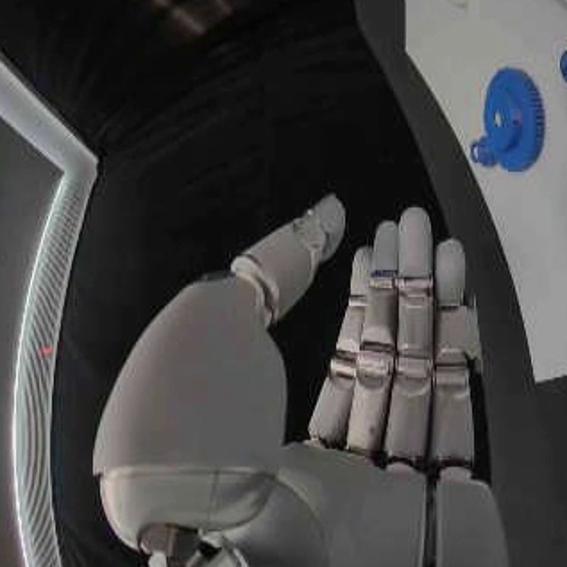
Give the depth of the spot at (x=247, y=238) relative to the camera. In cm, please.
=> ~70.7 cm.
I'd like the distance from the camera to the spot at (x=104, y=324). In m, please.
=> ~0.869 m.
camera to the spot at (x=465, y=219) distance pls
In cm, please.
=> ~25.4 cm.
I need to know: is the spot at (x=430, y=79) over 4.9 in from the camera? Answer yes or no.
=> Yes.
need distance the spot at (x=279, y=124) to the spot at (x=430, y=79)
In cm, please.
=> ~61.8 cm.
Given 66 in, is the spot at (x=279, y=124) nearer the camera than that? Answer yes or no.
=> Yes.
